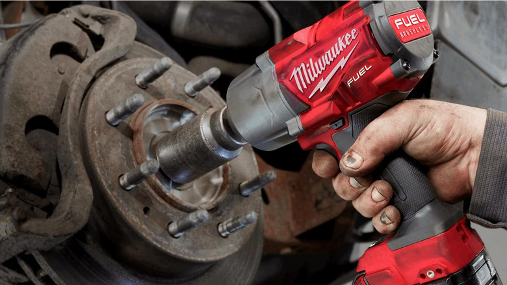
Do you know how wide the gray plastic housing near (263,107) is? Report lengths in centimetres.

7.4 cm

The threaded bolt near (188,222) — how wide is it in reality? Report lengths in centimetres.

1.4 cm

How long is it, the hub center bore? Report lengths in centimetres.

12.7 cm

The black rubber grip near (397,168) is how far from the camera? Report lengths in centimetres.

69.8 cm

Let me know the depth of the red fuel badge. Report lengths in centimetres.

63.5 cm

